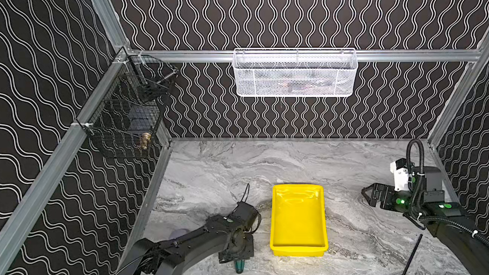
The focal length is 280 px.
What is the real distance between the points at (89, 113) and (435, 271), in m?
1.102
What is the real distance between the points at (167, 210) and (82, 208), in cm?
28.9
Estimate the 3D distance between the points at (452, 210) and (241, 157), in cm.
79.9
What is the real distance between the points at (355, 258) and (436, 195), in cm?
36.2
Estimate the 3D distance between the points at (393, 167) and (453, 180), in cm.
51.5
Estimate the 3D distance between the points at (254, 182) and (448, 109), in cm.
82.2
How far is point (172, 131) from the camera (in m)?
1.241
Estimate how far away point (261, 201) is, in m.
1.031
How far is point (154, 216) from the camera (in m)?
0.997
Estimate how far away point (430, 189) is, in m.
0.644
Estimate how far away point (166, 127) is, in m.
1.227
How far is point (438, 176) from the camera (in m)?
0.641
